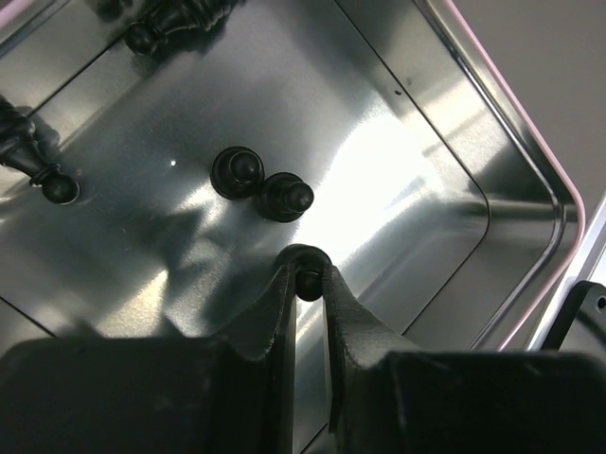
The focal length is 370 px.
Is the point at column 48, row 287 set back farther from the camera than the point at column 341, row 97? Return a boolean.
False
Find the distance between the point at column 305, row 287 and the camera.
The z-distance from the camera to the point at column 305, row 287 is 13.9 centimetres.
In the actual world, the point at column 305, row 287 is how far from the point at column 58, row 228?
The estimated distance from the point at column 58, row 228 to the point at column 305, row 287 is 9.7 centimetres.
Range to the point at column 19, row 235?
From where the picture was taken, the point at column 19, row 235 is about 13.6 centimetres away.
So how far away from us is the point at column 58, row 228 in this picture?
From the viewpoint of this photo, the point at column 58, row 228 is 14.0 centimetres away.
